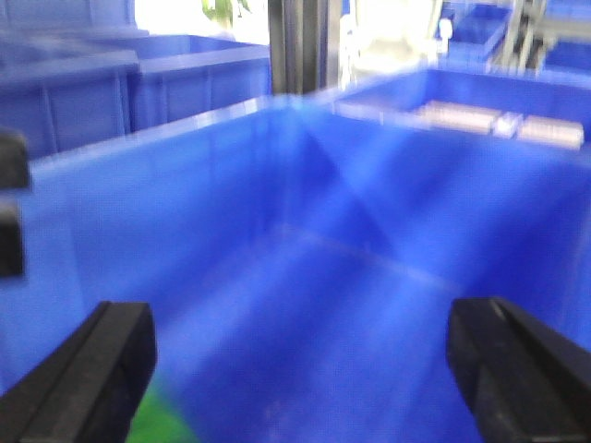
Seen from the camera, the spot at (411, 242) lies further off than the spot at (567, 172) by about 99mm.
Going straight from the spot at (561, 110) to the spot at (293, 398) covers 684mm.
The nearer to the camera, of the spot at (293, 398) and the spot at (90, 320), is the spot at (90, 320).
